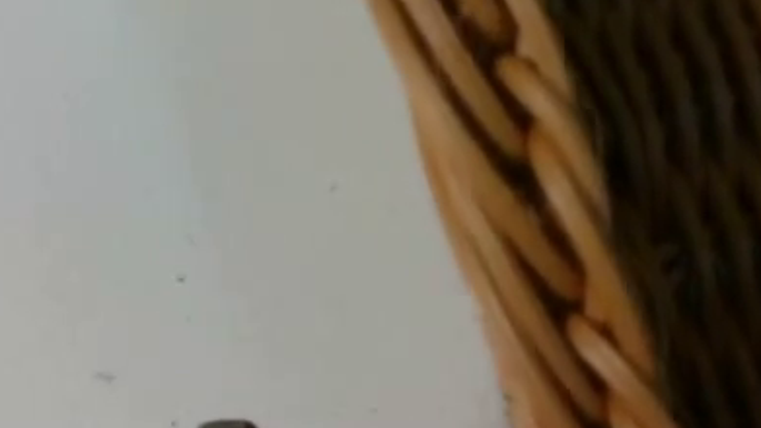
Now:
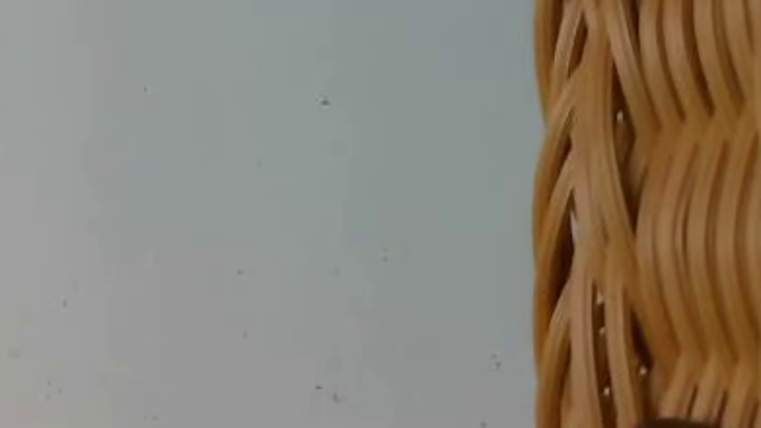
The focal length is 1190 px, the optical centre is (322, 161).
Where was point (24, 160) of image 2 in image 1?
[112, 51]
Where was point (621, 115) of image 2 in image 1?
moved
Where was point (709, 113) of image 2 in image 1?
moved
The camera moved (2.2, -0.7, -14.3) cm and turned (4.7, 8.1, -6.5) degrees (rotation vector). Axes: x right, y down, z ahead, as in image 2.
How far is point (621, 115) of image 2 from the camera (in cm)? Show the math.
In image 1: it moved, so can't triangulate
Depth by eye ≈ 13.2 cm
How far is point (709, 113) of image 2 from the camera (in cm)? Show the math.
In image 1: it moved, so can't triangulate
Depth by eye ≈ 11.7 cm
